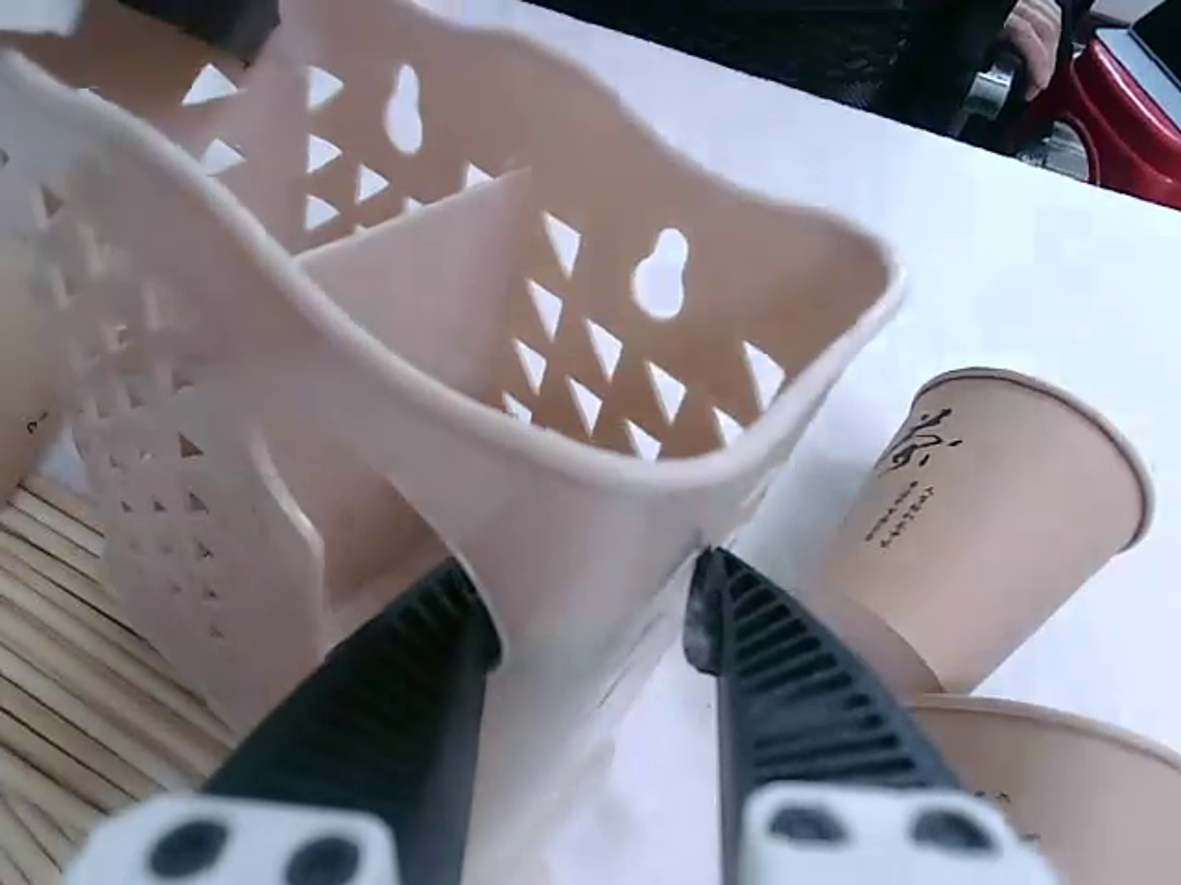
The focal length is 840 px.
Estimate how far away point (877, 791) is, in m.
0.080
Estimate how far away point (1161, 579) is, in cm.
30.8
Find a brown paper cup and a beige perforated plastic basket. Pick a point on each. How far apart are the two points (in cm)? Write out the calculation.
Brown paper cup: pixel (1006, 489), depth ≈ 24.5 cm
Beige perforated plastic basket: pixel (547, 378), depth ≈ 23.4 cm
Gap across the image ≈ 13.7 cm
Depth gap = 24.5 − 23.4 = 1.1 cm
Straight-line distance = √(gap across the image² + depth gap²) = √(13.7² + 1.1²) = 13.7 cm
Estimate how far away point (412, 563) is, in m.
0.257
